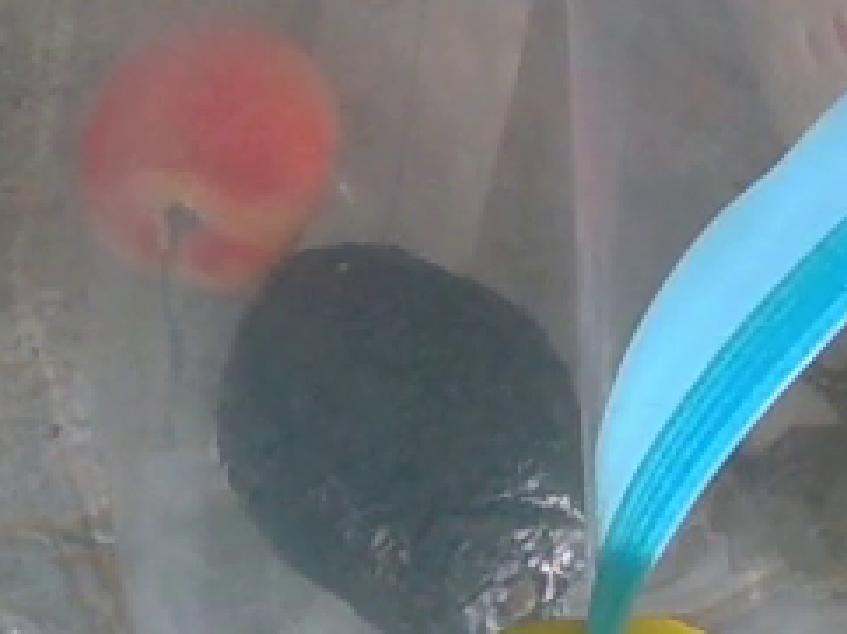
Operator: Is the small orange-red round fruit at (208, 145) less wide than 6 cm?
Robot: Yes.
Operator: hey, quick one: which side does the small orange-red round fruit at (208, 145) need to scoot toward to be centred horizontally in the picture?
Robot: Right.
